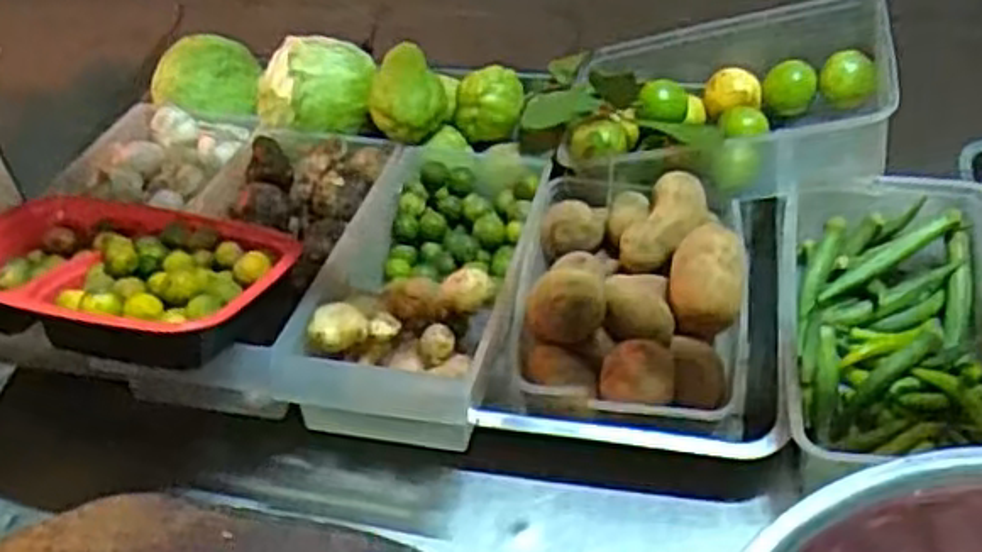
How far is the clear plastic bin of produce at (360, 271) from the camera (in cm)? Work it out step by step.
Endpoints: (420, 156), (273, 395)
Real size ≈ 20.8 cm
Size in pixels = sqrt((420 - 273)^2 + (395 - 156)^2) = 281 px
Focal length ≈ 1010 px
Distance = focal length * real size / size in pixels = 1010 * 20.8 / 281 = 74.8 cm
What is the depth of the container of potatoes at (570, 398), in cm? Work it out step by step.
Endpoints: (468, 408), (784, 408)
Real size ≈ 23.2 cm
Size in pixels = 784 - 468 = 316 px
Distance = focal length * real size / size in pixels = 1010 * 23.2 / 316 = 74.2 cm
